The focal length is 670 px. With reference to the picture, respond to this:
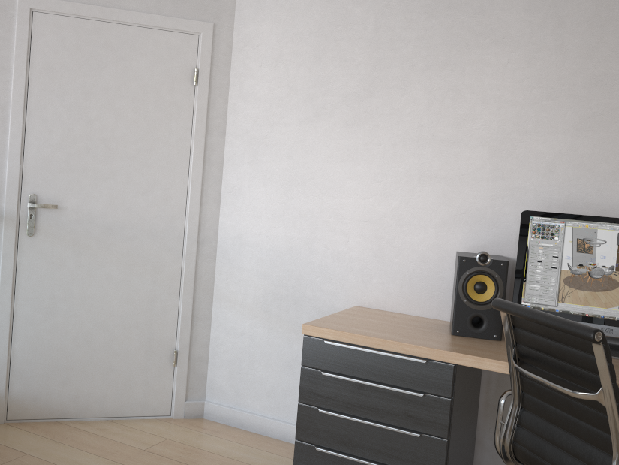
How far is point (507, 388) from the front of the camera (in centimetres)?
298

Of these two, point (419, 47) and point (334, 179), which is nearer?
point (419, 47)

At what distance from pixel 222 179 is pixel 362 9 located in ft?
3.74

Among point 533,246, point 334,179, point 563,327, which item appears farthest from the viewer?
point 334,179

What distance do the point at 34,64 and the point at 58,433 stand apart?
1.83 m

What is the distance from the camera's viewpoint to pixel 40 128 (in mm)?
3251

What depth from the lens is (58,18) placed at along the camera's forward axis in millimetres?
3231

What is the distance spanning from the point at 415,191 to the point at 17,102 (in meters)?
1.98

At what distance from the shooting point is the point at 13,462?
2905mm

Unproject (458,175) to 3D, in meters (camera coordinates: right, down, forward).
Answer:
(0.67, -0.26, 3.04)

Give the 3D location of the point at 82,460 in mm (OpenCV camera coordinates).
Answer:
(-1026, 1025, 2995)

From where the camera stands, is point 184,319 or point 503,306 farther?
point 184,319

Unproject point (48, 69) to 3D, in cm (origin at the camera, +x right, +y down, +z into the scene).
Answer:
(-130, -81, 324)

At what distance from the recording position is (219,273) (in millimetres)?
3606

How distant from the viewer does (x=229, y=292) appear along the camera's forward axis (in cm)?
358

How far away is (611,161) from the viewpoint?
2.77m

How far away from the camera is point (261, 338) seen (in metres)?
3.50

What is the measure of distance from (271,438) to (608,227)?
1.92 metres

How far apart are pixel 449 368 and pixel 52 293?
2.02 meters

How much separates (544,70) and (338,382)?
1577mm

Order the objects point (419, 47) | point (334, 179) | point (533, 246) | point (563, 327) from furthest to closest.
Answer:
1. point (334, 179)
2. point (419, 47)
3. point (533, 246)
4. point (563, 327)

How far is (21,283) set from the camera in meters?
3.29

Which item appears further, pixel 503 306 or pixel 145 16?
pixel 145 16
